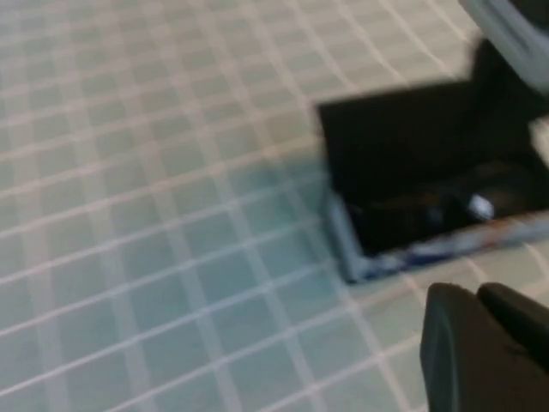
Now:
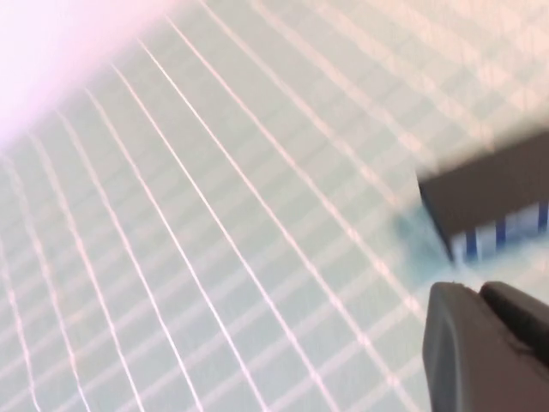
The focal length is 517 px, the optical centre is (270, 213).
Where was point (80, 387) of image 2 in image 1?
out of view
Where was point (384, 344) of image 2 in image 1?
[212, 323]
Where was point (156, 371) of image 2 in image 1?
out of view
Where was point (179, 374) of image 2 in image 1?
out of view
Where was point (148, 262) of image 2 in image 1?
out of view
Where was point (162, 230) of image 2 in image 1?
out of view
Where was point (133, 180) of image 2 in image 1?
out of view
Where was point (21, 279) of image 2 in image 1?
out of view
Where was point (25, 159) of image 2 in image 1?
out of view
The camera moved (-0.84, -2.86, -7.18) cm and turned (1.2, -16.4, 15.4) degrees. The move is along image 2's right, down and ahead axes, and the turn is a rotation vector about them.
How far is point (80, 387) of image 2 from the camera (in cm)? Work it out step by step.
In image 1: out of view, so can't triangulate
Estimated depth ≈ 51.0 cm
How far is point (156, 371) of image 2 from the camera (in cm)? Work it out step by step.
In image 1: out of view, so can't triangulate
Estimated depth ≈ 48.8 cm
